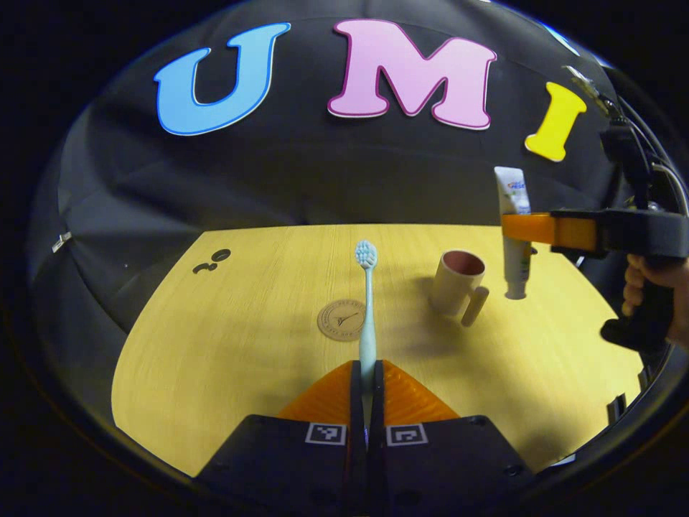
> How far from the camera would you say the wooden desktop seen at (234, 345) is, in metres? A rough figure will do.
0.31 m.
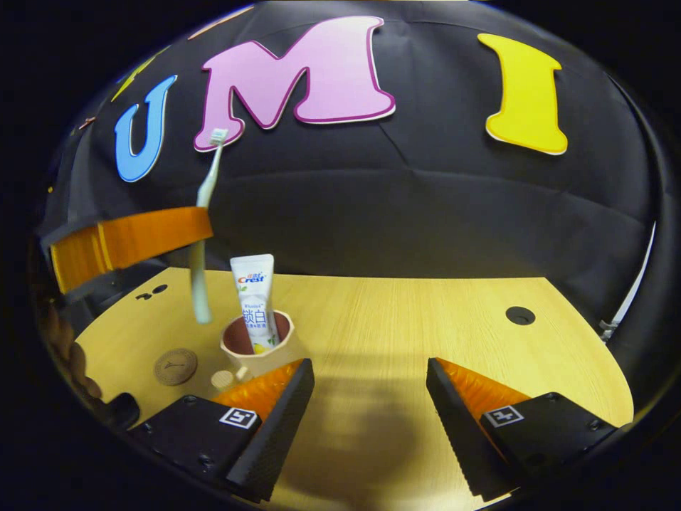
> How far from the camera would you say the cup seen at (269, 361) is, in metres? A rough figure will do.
0.18 m.
